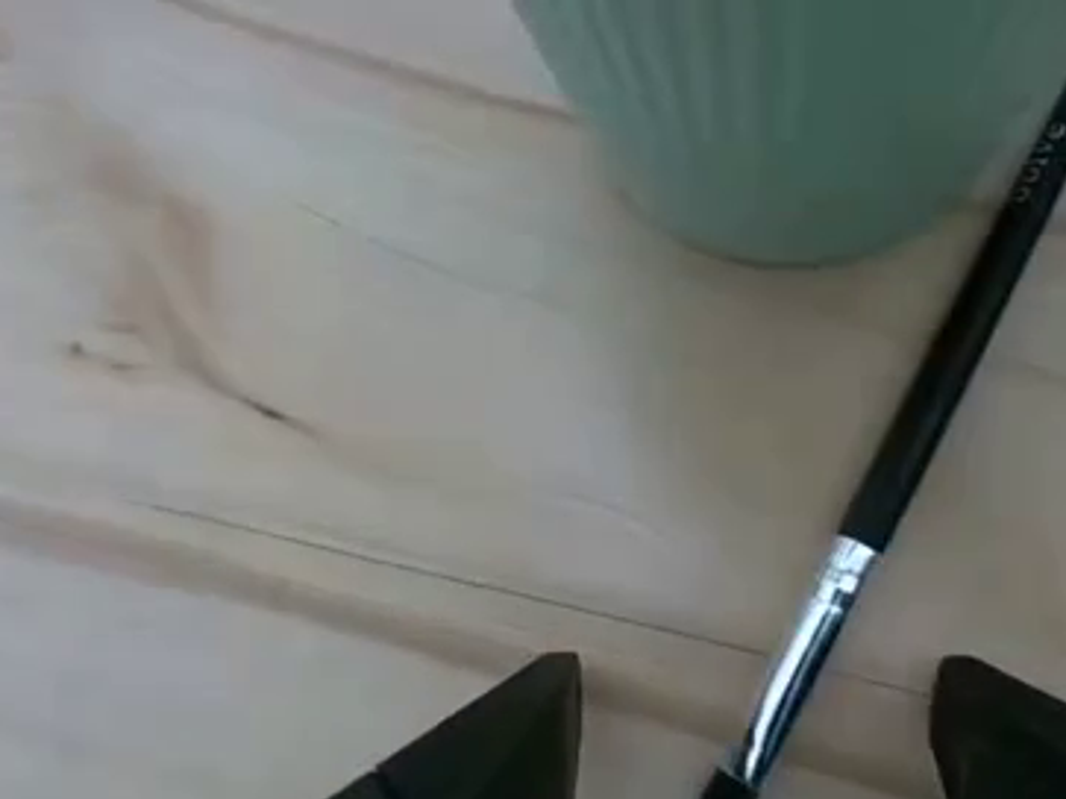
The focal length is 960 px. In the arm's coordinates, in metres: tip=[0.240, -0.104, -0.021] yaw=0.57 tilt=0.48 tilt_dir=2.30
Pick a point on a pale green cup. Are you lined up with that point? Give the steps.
Pale green cup: pixel (800, 118)
Going straight down, the gripper lands at: (768, 696)
Error right in the image ≈ 0.002 m
Error up in the image ≈ 0.048 m
Image right, in the arm's axes = (cos(yaw), sin(yaw)) = (cos(0.57), sin(0.57)) = (0.842, 0.540)
Image up, in the arm's axes = (-sin(yaw), cos(yaw)) = (-0.540, 0.842)
Move = error right × image right + error up × image up = 0.002 × (0.842, 0.540) + 0.048 × (-0.540, 0.842) = (-0.024, 0.041) m
Goal = tip + move = (0.240, -0.104) + (-0.024, 0.041) = (0.216, -0.063) m
Distance to move = √((-0.024)² + 0.041²) = 0.048 m
Lined up (within 0.02 m)? 0.048 ≥ 0.02, so no
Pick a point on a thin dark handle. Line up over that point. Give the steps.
Thin dark handle: pixel (961, 336)
Going straight down, the gripper lands at: (768, 696)
Error right in the image ≈ 0.022 m
Error up in the image ≈ 0.040 m
Image right, in the arm's axes = (cos(yaw), sin(yaw)) = (cos(0.57), sin(0.57)) = (0.842, 0.540)
Image up, in the arm's axes = (-sin(yaw), cos(yaw)) = (-0.540, 0.842)
Move = error right × image right + error up × image up = 0.022 × (0.842, 0.540) + 0.040 × (-0.540, 0.842) = (-0.003, 0.046) m
Goal = tip + move = (0.240, -0.104) + (-0.003, 0.046) = (0.237, -0.058) m
Distance to move = √((-0.003)² + 0.046²) = 0.046 m
Lined up before moving (within 0.02 m)? 0.046 ≥ 0.02, so no
